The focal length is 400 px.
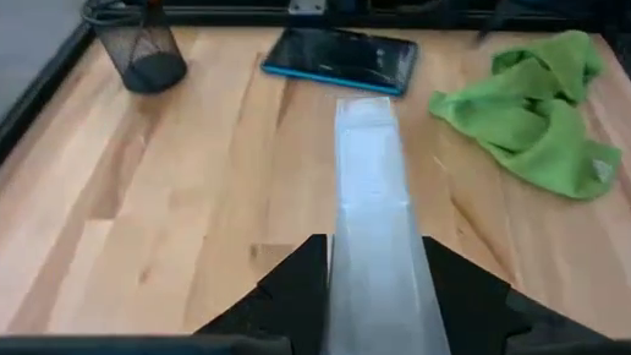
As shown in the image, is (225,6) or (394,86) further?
(225,6)

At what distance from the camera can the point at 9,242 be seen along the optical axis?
380mm

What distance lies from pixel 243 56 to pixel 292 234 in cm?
28.5

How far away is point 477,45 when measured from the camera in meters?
0.530

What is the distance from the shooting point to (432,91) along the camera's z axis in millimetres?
479

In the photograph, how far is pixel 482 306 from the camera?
0.214 ft

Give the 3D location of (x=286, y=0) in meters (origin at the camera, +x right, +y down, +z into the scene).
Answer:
(-0.042, -0.261, 0.590)

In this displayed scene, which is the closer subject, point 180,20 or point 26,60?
point 180,20

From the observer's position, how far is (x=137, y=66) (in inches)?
19.04

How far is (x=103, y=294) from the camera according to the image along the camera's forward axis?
342mm

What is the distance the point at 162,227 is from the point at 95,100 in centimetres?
22.1

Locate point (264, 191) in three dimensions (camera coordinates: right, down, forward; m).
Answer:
(-0.050, 0.014, 0.400)

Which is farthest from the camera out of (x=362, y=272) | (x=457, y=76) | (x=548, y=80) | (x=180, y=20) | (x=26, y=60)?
(x=26, y=60)

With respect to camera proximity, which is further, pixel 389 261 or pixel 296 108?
pixel 296 108

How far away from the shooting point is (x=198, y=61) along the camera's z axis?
0.538 m

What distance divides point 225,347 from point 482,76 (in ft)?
1.725

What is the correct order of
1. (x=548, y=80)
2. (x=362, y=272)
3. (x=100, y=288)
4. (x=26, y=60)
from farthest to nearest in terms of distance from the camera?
(x=26, y=60) → (x=548, y=80) → (x=100, y=288) → (x=362, y=272)

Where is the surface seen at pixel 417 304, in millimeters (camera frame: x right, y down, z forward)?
(22, 27, 82)

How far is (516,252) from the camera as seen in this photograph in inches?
13.46

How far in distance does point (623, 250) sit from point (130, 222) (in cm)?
45.6

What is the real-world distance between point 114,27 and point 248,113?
16.8cm

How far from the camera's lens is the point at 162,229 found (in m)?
0.379

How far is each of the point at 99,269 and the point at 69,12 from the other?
217.7 cm
